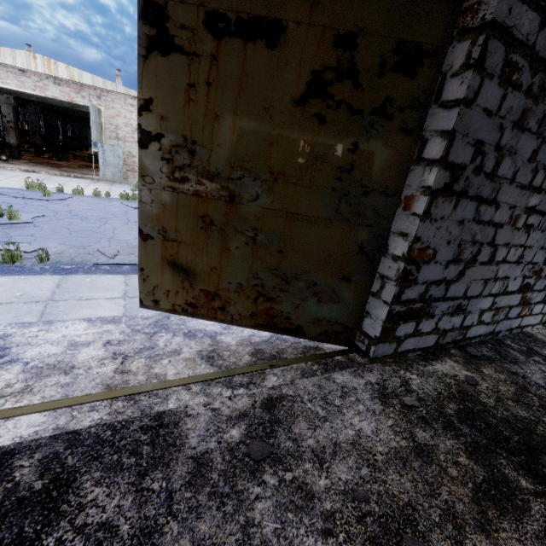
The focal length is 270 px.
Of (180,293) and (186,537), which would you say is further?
(180,293)

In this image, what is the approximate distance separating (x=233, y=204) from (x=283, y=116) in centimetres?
100

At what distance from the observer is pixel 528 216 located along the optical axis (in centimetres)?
348

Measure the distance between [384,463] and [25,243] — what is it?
759cm

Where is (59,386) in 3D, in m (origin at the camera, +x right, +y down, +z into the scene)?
(-1.81, 0.96, 2.31)

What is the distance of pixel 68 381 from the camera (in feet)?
7.84

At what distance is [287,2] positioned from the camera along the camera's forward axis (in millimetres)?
2369

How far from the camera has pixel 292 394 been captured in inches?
102

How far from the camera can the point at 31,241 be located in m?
6.11

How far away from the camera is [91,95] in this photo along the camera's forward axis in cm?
1523

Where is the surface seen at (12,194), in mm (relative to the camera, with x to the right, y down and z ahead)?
(-9204, -2757, 9641)

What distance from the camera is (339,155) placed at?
2740 millimetres

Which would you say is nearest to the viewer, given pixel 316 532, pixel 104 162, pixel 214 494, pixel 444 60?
pixel 316 532

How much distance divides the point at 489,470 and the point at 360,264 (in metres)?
2.09

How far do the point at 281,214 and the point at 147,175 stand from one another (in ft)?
4.96

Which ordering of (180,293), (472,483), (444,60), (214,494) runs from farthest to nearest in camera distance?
(180,293), (444,60), (472,483), (214,494)

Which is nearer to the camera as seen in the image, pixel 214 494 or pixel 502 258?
pixel 214 494

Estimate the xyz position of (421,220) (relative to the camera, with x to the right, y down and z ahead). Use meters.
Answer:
(1.44, -0.51, 2.65)

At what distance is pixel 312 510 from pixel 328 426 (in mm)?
676

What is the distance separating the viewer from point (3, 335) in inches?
123

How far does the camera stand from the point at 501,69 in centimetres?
234

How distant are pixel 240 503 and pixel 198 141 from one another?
3.04m

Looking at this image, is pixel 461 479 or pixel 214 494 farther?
pixel 461 479
